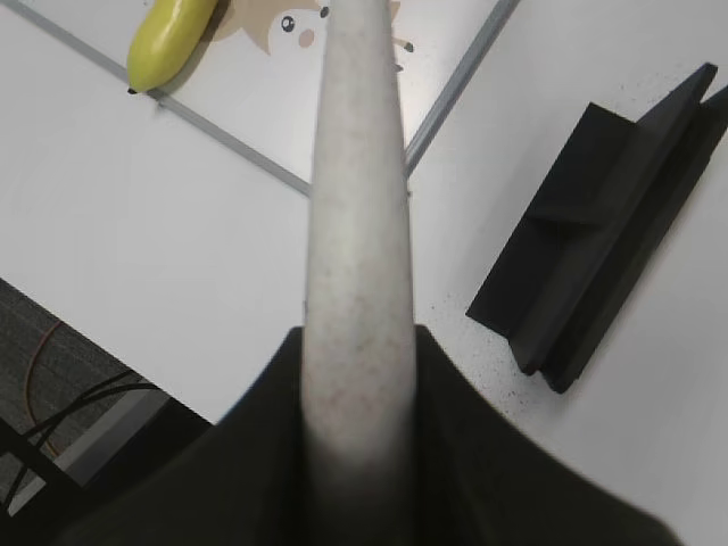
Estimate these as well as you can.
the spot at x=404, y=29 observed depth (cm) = 37
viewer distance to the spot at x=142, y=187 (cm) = 42
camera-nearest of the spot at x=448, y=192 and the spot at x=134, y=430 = spot at x=448, y=192
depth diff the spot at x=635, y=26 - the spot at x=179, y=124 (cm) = -6
